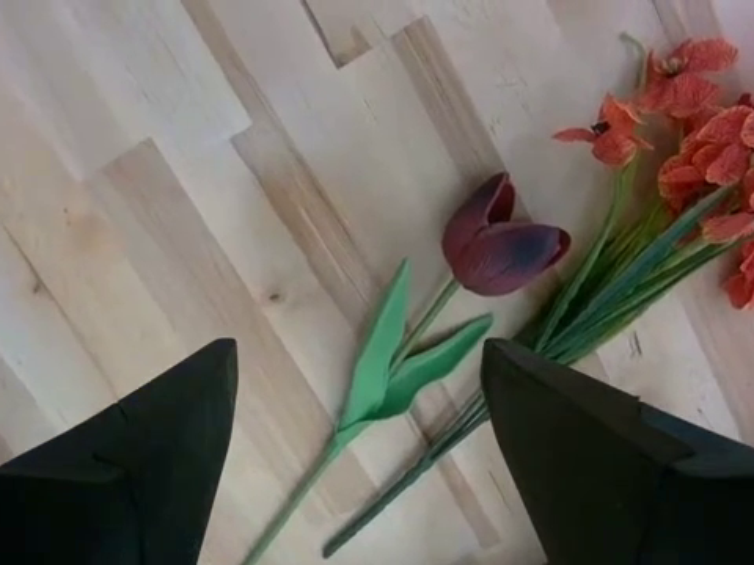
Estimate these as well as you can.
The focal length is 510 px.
> If the gripper shifted slightly left, as seen from its camera, would its distance to the bloom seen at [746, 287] become smaller or larger?
Larger
> Exchanging the broad green leaf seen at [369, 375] with the bloom, does the bloom travel toward the image's left or right side?
Left
